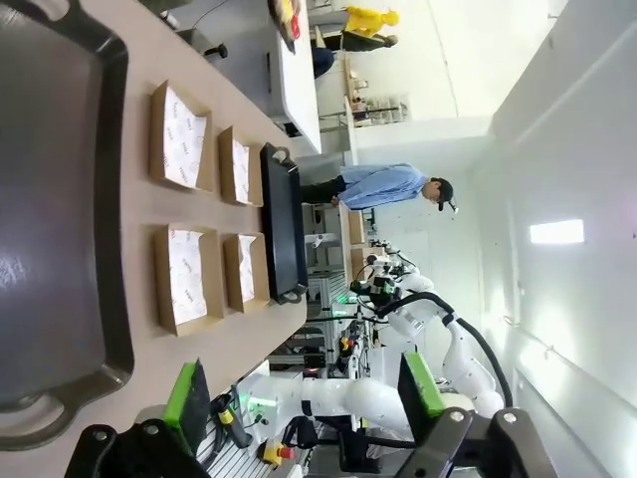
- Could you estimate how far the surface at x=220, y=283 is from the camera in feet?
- about 1.9 feet
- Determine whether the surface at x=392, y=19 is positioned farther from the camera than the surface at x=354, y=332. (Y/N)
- Y
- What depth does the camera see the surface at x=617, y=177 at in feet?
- about 5.3 feet
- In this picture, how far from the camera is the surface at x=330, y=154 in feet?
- about 13.9 feet
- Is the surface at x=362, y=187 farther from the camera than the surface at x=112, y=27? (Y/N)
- Y
